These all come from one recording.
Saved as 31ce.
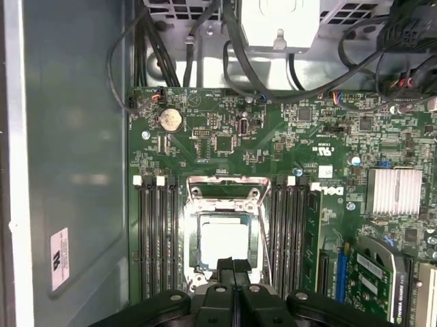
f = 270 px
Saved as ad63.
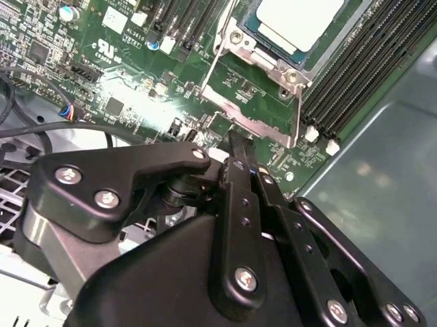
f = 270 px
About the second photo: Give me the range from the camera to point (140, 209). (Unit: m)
It's 0.098m away.
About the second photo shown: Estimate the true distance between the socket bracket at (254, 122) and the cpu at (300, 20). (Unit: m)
Around 0.075m.
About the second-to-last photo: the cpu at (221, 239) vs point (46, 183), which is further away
Looks like the cpu at (221, 239).
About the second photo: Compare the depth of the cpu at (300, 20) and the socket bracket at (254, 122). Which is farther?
Farther: the socket bracket
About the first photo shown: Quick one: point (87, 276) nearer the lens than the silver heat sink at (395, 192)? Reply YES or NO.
YES
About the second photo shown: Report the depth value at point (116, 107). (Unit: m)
The depth is 0.202m.
